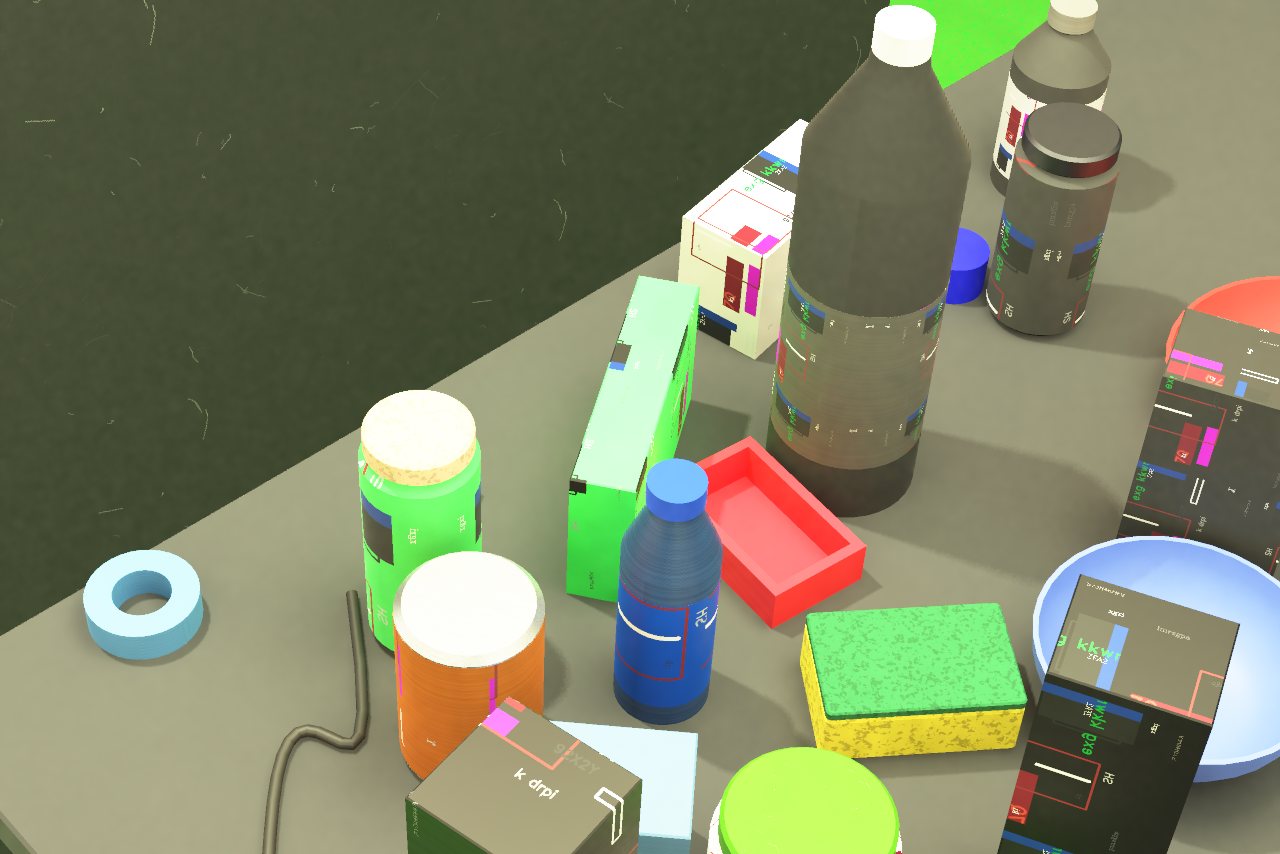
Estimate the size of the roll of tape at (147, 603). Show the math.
Actual size ≈ 6.0 cm
Endpoints: (86, 614), (200, 595)
Apparent size = √((200 - 86)² + (614 - 595)²) = 116 px
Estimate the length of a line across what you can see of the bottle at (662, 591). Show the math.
Actual size ≈ 5.1 cm
Endpoints: (618, 588), (718, 595)
Apparent size = √((718 - 618)² + (595 - 588)²) = 100 px
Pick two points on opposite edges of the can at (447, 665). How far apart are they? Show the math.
Actual size ≈ 7.1 cm
Endpoints: (396, 668), (543, 660)
Apparent size = √((543 - 396)² + (668 - 660)²) = 147 px
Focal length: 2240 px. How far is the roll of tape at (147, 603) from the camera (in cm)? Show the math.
Distance from the camera = focal length · actual size / apparent size = 2240 · 6.0 / 116 = 115.9 cm
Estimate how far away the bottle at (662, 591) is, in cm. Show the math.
Distance from the camera = focal length · actual size / apparent size = 2240 · 5.1 / 100 = 114.2 cm
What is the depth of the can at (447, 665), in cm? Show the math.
Distance from the camera = focal length · actual size / apparent size = 2240 · 7.1 / 147 = 108.2 cm
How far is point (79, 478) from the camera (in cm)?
164.7
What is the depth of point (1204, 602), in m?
1.225
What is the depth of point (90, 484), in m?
1.659
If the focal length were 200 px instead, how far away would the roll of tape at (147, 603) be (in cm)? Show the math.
Distance from the camera = focal length · actual size / apparent size = 200 · 6.0 / 116 = 10.3 cm
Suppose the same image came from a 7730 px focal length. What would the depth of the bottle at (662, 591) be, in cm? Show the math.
Distance from the camera = focal length · actual size / apparent size = 7730 · 5.1 / 100 = 394.2 cm
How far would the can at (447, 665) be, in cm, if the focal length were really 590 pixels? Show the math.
Distance from the camera = focal length · actual size / apparent size = 590 · 7.1 / 147 = 28.5 cm
